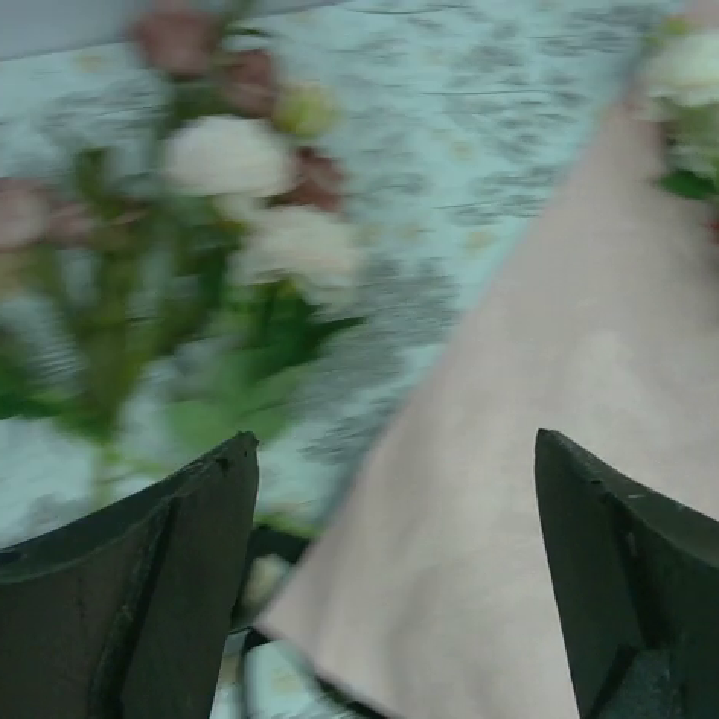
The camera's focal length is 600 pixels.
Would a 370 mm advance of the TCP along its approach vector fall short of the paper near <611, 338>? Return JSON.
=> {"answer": false}
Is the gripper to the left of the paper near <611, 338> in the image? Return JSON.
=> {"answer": true}
